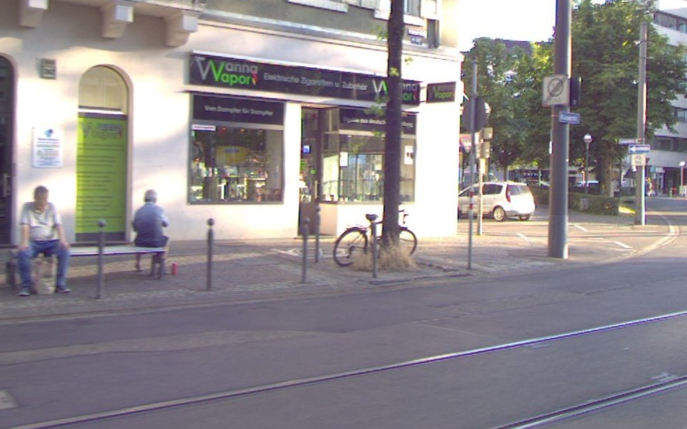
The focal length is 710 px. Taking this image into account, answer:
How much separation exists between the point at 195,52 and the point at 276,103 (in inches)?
79.1

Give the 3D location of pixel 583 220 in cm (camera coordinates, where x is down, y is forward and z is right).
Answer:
(19, 2665, 888)

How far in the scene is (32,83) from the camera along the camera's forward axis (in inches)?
488

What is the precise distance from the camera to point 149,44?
13566mm

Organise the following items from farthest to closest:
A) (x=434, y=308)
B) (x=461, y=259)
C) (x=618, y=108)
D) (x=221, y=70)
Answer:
(x=618, y=108), (x=221, y=70), (x=461, y=259), (x=434, y=308)

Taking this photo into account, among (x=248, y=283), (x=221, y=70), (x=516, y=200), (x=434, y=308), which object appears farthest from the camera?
(x=516, y=200)

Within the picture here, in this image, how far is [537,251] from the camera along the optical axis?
14.6 metres

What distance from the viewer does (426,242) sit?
15.3 meters

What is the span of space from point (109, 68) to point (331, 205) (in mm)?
5685

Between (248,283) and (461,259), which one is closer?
(248,283)

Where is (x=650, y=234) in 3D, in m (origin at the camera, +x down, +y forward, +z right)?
(0.54, 20.48, 8.71)

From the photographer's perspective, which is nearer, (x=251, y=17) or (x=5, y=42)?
(x=5, y=42)

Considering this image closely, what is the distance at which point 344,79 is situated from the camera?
52.9 feet

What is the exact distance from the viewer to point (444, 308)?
8549 mm

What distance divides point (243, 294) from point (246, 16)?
24.4 feet

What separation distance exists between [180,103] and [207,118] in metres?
0.67

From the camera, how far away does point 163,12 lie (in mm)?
13413

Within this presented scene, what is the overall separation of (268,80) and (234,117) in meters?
1.13

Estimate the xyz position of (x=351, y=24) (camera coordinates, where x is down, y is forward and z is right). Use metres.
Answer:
(-4.24, 16.35, 0.16)

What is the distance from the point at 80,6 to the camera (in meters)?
12.8

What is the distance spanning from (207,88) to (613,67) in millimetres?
28397

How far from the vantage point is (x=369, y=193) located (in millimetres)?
17663

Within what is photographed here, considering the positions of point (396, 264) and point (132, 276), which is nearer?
point (132, 276)
